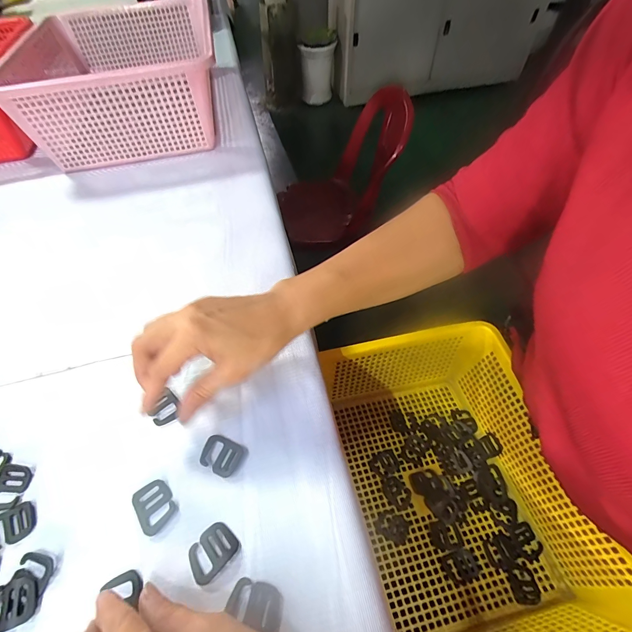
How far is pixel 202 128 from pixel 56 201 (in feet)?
0.76

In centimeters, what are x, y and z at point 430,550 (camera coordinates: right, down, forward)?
(12.0, 24.8, 35.3)

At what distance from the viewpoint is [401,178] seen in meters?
2.15

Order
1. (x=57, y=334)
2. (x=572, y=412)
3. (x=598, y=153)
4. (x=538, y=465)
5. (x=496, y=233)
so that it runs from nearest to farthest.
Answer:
(x=598, y=153) → (x=572, y=412) → (x=496, y=233) → (x=538, y=465) → (x=57, y=334)

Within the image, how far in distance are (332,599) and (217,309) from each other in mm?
201

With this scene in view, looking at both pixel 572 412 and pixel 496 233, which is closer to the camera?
pixel 572 412

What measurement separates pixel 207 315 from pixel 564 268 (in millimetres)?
224

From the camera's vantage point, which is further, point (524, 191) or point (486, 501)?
point (486, 501)

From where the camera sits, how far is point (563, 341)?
21.0 cm

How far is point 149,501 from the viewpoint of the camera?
0.776 ft

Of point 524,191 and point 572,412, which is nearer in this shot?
point 572,412

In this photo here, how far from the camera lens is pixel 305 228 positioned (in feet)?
3.70

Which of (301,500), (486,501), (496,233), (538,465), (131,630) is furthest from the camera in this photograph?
(486,501)

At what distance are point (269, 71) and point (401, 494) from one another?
212.4 centimetres

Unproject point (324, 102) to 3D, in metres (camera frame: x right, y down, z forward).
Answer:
(0.050, -1.301, 2.095)

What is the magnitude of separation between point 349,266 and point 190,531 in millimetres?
230

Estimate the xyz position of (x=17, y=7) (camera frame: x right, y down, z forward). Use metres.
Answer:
(-0.547, -0.564, 0.606)

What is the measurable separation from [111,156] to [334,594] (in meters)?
0.60

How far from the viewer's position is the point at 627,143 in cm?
17.4

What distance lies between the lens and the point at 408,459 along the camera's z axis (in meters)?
0.41

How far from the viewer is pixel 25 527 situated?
0.749 feet

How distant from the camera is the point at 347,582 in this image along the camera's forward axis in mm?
212

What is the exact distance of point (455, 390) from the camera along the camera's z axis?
465 millimetres
